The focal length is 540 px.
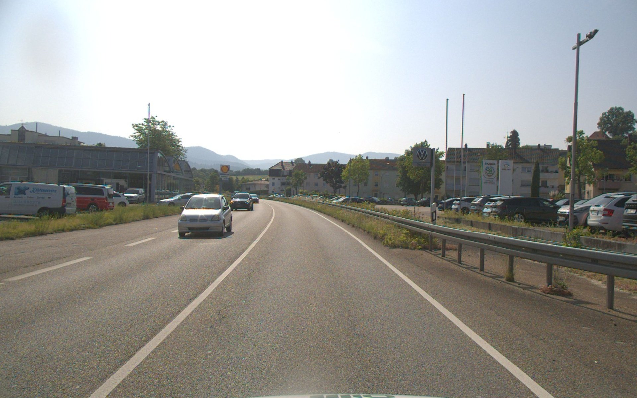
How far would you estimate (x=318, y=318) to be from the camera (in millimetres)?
6795

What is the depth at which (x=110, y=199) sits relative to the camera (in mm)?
39081

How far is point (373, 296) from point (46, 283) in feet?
18.9

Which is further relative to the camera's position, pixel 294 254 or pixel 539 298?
pixel 294 254

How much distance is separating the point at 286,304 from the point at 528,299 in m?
3.77

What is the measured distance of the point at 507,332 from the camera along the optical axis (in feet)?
20.2

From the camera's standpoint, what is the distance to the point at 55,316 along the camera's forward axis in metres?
6.83

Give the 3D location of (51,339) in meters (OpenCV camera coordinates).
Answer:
(-2.90, 1.46, 5.70)

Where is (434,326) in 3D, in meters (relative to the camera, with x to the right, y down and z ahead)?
(1.31, 1.47, 6.34)

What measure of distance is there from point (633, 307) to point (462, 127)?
29068 mm

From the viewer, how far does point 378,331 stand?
20.0 ft

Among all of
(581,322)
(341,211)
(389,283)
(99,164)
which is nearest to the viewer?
(581,322)

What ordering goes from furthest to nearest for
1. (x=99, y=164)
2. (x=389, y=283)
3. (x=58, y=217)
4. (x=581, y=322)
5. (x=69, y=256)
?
(x=99, y=164) > (x=58, y=217) > (x=69, y=256) > (x=389, y=283) > (x=581, y=322)

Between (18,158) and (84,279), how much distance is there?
225ft

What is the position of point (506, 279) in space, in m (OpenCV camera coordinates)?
(3.56, 1.56, 10.41)

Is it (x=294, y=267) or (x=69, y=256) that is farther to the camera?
(x=69, y=256)

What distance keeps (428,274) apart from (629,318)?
4.13m

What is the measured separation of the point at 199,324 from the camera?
20.9ft

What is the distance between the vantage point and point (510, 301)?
26.3ft

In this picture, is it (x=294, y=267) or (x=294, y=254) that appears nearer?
(x=294, y=267)

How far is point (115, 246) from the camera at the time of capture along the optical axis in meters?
16.8

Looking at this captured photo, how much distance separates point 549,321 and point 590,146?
7899 cm

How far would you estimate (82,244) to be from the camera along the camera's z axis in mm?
17256
